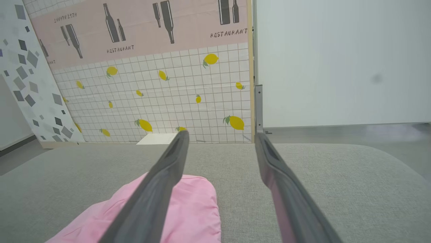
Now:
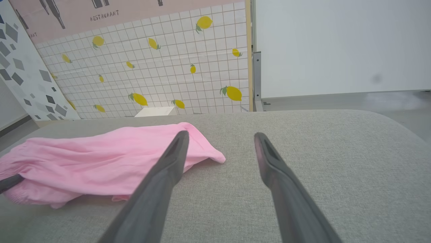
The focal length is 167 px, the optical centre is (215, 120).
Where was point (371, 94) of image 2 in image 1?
[371, 127]
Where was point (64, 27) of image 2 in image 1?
[81, 57]
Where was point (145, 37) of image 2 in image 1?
[156, 70]
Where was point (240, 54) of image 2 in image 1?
[243, 87]
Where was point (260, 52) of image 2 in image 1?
[261, 85]
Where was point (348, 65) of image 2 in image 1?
[346, 99]
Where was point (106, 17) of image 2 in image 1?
[122, 50]
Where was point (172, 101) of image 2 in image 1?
[176, 128]
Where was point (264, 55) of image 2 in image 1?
[265, 87]
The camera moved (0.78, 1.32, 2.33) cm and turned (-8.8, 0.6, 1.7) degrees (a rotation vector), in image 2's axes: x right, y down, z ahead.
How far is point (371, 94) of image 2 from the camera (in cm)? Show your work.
In image 1: (371, 127)
Lens distortion: too large to triangulate
Depth by eye: about 93.8 cm
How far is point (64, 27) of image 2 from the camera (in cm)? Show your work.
In image 1: (81, 57)
Lens distortion: too large to triangulate
Depth by eye: about 86.1 cm
